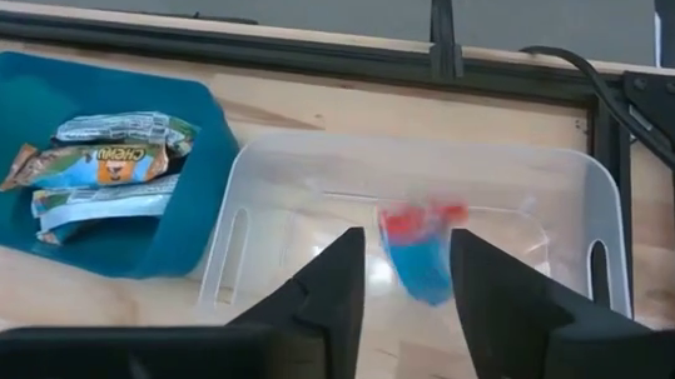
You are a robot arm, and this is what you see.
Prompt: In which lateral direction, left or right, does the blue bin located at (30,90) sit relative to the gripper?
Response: left

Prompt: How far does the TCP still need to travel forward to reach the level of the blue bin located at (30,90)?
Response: approx. 233 mm

